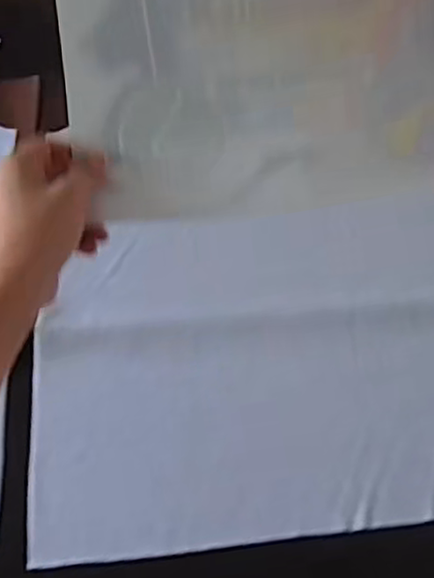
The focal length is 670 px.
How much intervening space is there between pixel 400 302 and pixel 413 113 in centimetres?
24.7

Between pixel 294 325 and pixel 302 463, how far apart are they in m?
0.129

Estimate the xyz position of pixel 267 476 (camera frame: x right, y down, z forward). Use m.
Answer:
(0.039, 0.148, 0.572)

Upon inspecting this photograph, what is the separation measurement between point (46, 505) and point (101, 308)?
18.0 cm

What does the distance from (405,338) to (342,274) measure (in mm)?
83

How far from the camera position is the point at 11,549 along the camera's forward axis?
20.26 inches

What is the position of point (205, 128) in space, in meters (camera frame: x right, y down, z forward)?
(-0.008, -0.111, 0.454)

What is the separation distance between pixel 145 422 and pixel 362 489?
18.2 centimetres

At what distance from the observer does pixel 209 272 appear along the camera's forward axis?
26.27 inches

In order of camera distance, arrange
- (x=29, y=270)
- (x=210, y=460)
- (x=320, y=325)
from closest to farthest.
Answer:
(x=29, y=270) < (x=210, y=460) < (x=320, y=325)

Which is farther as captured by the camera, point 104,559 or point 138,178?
point 104,559

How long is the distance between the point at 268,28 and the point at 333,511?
1.200 feet

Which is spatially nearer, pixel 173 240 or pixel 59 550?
pixel 59 550

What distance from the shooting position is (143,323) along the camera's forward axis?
64.3 cm

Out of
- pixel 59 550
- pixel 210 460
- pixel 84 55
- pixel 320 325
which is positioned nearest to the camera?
pixel 84 55

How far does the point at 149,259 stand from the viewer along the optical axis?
2.185 feet

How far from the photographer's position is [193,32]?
0.435 meters

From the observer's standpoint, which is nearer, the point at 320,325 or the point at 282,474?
the point at 282,474

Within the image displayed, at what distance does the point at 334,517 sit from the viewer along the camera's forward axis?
1.803 ft

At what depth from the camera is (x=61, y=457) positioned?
0.563 m

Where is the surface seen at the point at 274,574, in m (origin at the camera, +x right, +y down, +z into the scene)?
(0.042, 0.214, 0.555)

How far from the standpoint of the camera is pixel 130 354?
627 mm

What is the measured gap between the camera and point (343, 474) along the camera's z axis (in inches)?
22.51
